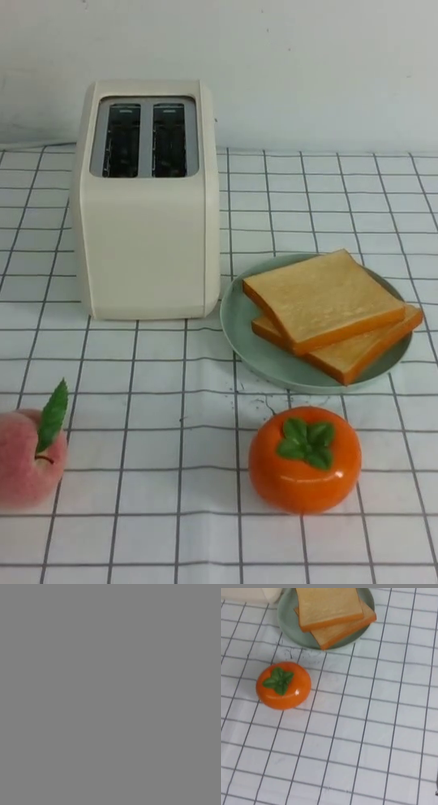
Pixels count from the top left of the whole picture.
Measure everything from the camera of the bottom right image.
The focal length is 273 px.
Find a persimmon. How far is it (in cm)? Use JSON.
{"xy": [283, 685], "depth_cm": 42.8}
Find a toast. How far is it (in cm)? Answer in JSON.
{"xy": [328, 606], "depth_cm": 48.8}
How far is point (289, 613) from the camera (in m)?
0.543
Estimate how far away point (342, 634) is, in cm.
48.4
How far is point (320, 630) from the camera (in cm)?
48.9
